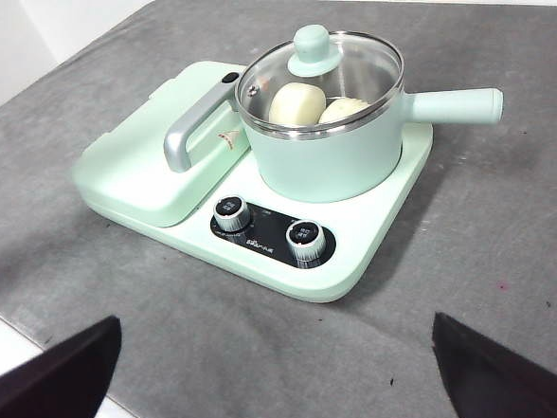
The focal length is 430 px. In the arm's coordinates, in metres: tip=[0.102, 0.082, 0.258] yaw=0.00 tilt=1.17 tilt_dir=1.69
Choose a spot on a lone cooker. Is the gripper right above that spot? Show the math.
Lone cooker: pixel (251, 181)
Where the gripper would land: below the image
Error right in the image ~ -0.076 m
Error up in the image ~ 0.295 m
Image right, in the arm's axes = (cos(yaw), sin(yaw)) = (cos(0.00), sin(0.00)) = (1.000, 0.000)
Image up, in the arm's axes = (-sin(yaw), cos(yaw)) = (0.000, 1.000)
Move = error right * image right + error up * image up = -0.076 * (1.000, 0.000) + 0.295 * (0.000, 1.000) = (-0.076, 0.295) m
New position = tip + move = (0.102, 0.082) + (-0.076, 0.295) = (0.026, 0.377) m
Length of the move = sqrt((-0.076)**2 + 0.295**2) = 0.305 m
Lined up (within 0.02 m)? 0.305 >= 0.02, so no
